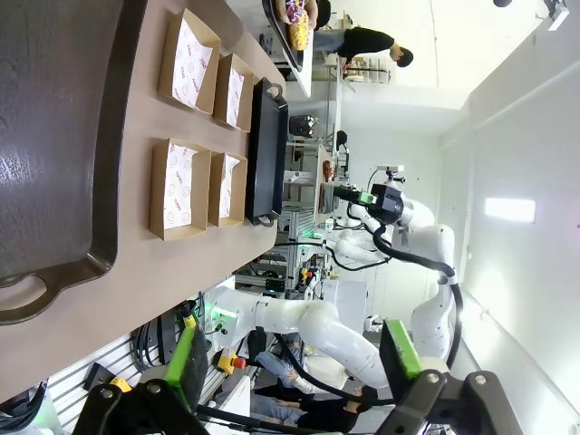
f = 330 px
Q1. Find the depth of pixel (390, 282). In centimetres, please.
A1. 457.3 cm from the camera.

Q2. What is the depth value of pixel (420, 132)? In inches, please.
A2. Close to 186.5 in.

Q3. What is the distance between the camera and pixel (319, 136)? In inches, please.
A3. 147.5 in.

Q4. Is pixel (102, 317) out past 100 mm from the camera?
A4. Yes

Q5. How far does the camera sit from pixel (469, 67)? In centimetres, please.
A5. It's about 362.9 cm away.

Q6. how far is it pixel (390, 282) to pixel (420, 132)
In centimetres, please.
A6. Somewhere around 235.5 cm.

